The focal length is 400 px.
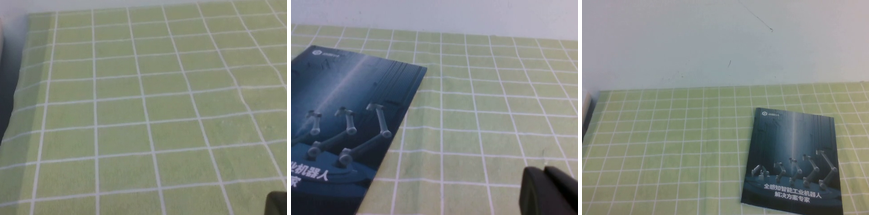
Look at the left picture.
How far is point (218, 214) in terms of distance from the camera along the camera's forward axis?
0.957ft

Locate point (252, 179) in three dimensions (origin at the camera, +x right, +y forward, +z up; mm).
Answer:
(86, 318, -57)

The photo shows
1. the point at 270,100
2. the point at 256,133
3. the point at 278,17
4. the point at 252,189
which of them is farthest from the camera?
the point at 278,17

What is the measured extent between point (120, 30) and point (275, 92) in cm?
22.1

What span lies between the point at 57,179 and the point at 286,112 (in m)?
0.222

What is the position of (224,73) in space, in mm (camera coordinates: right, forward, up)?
(89, 441, 37)

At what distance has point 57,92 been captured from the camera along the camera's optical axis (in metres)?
0.422

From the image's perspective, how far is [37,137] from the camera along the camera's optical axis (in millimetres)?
366

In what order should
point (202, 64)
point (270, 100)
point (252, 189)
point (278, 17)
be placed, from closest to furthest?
point (252, 189)
point (270, 100)
point (202, 64)
point (278, 17)

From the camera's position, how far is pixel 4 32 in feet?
1.920

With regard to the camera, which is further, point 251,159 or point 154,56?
point 154,56

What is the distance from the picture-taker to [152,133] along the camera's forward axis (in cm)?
36.5

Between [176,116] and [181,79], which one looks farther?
[181,79]

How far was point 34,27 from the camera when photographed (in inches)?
21.38

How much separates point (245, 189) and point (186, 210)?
5.1 cm

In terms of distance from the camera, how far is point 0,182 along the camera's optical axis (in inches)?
12.75

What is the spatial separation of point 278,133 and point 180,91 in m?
0.108

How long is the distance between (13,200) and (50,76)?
0.174 metres

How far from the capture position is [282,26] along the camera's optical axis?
52.4 centimetres

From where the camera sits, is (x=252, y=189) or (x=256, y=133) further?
(x=256, y=133)

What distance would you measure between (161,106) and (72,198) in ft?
0.444

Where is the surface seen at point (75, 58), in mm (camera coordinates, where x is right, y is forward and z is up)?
(-81, 477, 59)

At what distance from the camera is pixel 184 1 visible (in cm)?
58.7
